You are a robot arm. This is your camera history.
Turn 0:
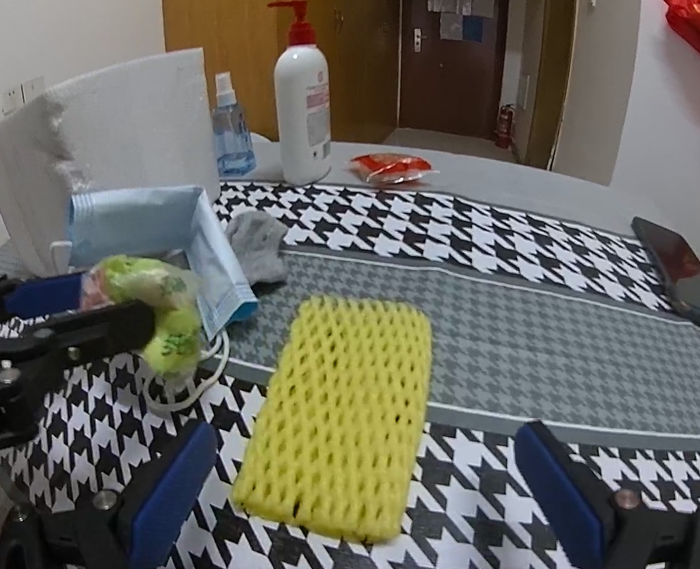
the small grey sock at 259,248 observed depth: 9.8 inches
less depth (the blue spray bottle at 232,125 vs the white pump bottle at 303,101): The white pump bottle
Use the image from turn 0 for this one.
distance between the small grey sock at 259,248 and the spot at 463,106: 146.4 inches
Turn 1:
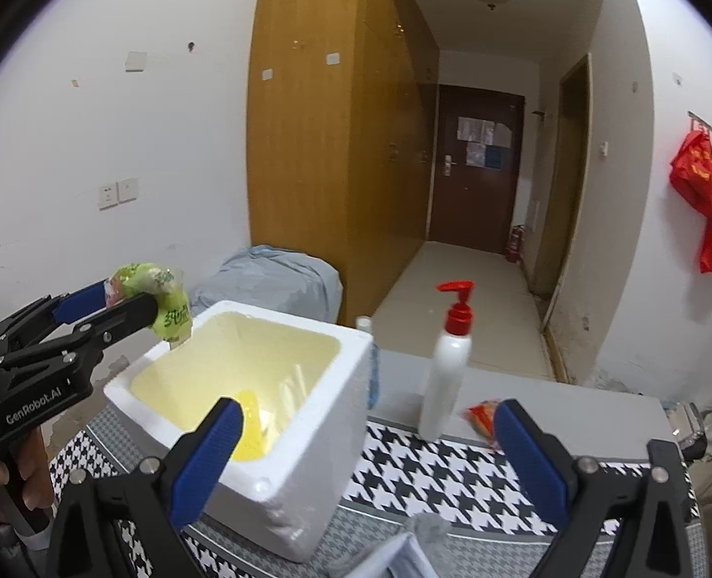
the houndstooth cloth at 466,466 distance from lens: 11.5 inches
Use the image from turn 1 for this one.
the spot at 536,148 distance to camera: 107.4 inches
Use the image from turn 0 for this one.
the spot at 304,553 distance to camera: 4.1 inches
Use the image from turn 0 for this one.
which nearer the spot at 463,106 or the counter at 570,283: The counter at 570,283
